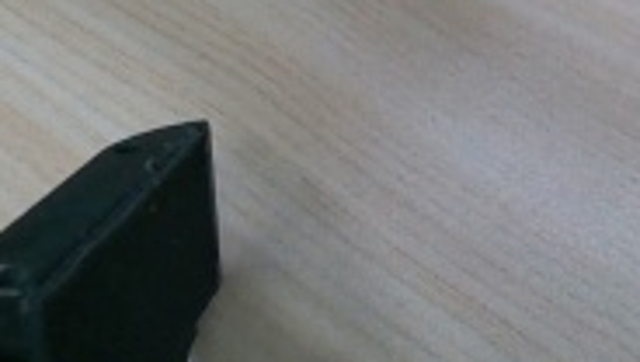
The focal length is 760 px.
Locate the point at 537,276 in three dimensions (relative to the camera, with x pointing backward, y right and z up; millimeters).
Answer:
(-102, 30, -13)

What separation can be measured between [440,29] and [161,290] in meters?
0.06

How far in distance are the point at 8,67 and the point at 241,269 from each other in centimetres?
5.3

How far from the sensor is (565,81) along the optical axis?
0.366ft

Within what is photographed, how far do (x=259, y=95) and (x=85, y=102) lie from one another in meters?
0.03

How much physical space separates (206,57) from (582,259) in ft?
0.22

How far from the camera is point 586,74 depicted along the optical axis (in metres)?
0.11

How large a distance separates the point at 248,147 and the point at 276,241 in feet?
0.05

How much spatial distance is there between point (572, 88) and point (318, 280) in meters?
0.05

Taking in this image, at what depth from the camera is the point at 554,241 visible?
10.3cm

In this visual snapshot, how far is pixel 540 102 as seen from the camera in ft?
0.36

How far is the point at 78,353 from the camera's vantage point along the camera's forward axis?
6.5cm

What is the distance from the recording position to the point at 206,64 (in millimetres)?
123

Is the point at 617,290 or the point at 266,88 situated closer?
the point at 617,290

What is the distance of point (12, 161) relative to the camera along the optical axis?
0.12m

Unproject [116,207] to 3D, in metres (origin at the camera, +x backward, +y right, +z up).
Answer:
(-0.070, -0.017, -0.002)

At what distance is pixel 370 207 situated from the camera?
0.11 meters

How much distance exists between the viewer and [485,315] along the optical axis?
0.10 meters

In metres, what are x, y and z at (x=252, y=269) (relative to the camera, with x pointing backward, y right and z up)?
(-0.110, -0.009, -0.012)

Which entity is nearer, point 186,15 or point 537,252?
point 537,252
